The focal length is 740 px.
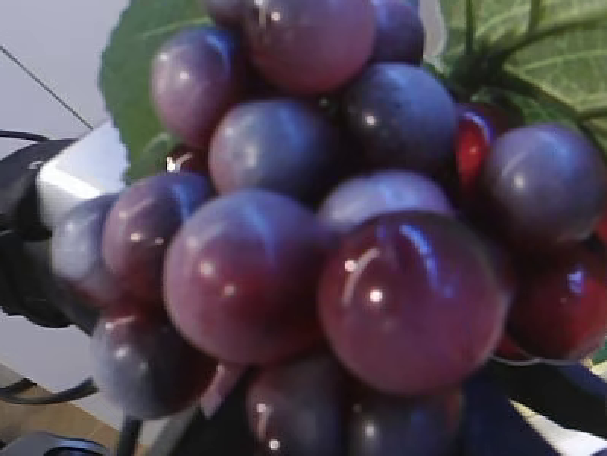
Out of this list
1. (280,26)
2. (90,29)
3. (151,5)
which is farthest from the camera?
(90,29)

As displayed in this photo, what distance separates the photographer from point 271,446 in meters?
0.086

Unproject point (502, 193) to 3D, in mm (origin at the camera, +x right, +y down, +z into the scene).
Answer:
(27, -5, 101)

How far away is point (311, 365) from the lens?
3.48 inches

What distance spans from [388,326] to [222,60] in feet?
0.169

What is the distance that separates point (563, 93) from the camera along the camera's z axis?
117 millimetres

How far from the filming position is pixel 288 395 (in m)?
0.088

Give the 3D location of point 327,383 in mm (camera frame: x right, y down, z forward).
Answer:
(3, 18, 87)

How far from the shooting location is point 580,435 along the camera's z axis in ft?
1.738

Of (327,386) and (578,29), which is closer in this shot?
(327,386)

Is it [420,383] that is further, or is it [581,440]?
[581,440]

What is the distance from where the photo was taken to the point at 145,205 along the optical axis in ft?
0.344

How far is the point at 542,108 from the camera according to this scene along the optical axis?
12.1 centimetres

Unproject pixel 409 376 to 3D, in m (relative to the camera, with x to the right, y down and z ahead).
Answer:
(0.011, 0.015, 0.077)

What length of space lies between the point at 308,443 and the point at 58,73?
1.195 meters

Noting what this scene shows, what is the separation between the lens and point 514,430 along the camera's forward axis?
0.282 ft

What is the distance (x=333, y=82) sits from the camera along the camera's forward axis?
0.343 ft

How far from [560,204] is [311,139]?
0.035 m

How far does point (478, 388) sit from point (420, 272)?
1.12 inches

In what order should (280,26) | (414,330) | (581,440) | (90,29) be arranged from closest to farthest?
1. (414,330)
2. (280,26)
3. (581,440)
4. (90,29)

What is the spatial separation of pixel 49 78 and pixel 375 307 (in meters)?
1.208
